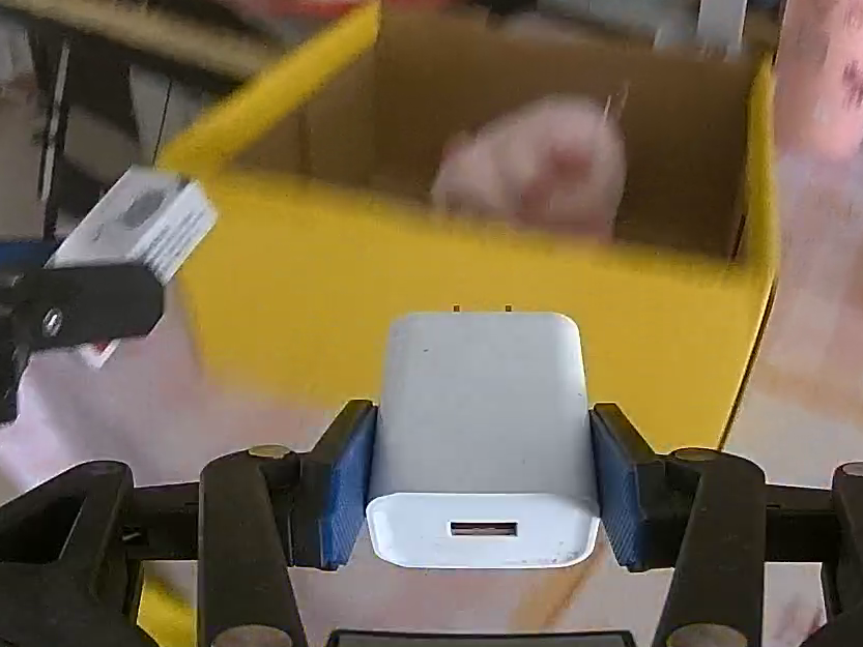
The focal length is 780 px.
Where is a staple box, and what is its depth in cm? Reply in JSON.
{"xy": [138, 216], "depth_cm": 18.5}
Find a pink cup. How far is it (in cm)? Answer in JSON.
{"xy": [833, 34], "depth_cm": 51.5}
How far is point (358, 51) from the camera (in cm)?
44.6
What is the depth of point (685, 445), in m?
0.286
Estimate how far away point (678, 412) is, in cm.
27.7
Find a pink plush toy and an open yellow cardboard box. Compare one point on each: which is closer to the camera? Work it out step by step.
Pink plush toy: at (536, 164), depth: about 40.8 cm
Open yellow cardboard box: at (320, 262), depth: about 29.0 cm
Depths: 29.0 < 40.8
Answer: open yellow cardboard box
